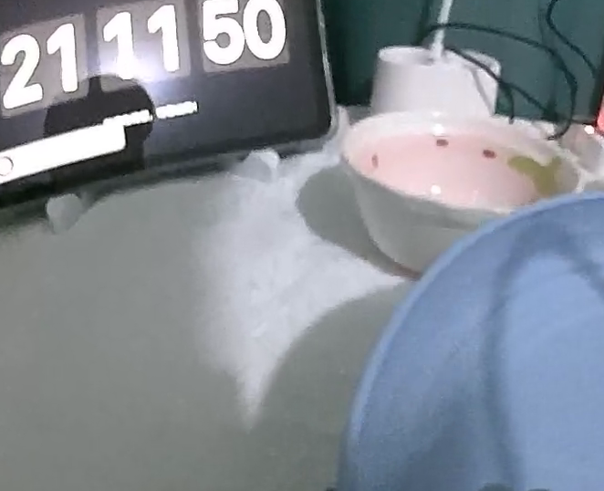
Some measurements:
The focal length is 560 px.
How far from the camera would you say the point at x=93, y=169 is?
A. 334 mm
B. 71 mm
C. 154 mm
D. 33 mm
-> A. 334 mm
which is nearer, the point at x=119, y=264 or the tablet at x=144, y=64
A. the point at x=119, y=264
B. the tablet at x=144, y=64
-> A. the point at x=119, y=264
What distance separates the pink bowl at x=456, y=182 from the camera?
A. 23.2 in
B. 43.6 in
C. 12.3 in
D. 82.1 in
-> C. 12.3 in
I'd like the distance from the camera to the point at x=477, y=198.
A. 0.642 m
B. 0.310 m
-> B. 0.310 m
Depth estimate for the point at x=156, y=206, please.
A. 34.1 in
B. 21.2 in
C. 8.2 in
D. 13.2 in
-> D. 13.2 in
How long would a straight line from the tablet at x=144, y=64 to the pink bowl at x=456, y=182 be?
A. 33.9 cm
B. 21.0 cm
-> B. 21.0 cm
